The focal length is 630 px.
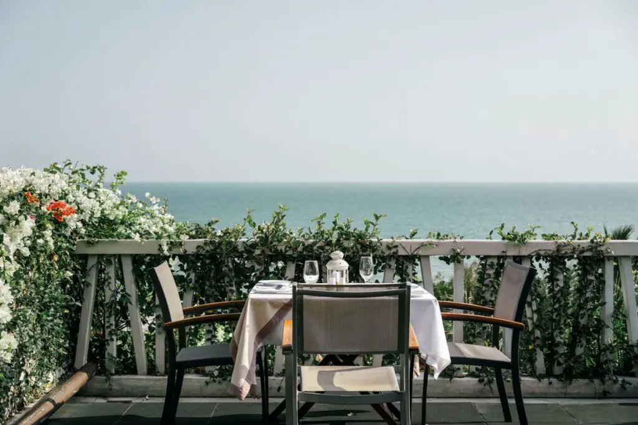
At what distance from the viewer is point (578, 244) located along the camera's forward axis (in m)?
3.87

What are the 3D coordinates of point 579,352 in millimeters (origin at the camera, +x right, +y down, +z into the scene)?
(1634, 881, 3932)

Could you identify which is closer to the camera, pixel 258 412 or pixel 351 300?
pixel 351 300

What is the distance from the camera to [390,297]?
101 inches

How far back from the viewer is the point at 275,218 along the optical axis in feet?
13.0

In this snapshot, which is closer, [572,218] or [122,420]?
[122,420]

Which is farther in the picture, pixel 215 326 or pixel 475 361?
pixel 215 326

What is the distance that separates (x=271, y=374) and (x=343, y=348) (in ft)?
5.10

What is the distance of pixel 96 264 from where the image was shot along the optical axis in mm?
3941

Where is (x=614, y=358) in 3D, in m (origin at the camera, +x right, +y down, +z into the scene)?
(1.88, 0.93, 3.98)

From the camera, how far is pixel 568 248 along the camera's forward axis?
386cm

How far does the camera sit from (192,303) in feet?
13.0

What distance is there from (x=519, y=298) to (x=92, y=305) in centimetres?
258

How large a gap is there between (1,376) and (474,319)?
2329mm

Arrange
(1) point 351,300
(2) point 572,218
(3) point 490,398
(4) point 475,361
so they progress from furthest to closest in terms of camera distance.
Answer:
(2) point 572,218
(3) point 490,398
(4) point 475,361
(1) point 351,300

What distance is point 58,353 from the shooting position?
3.73 meters

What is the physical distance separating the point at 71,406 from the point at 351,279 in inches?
73.2

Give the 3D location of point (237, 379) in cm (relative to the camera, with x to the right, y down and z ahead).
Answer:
(-38, 79, 294)

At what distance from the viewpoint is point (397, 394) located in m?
2.61

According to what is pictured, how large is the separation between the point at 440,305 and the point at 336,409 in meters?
0.88

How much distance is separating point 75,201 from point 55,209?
32 centimetres

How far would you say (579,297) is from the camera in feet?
12.9

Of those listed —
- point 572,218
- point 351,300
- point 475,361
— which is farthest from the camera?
point 572,218
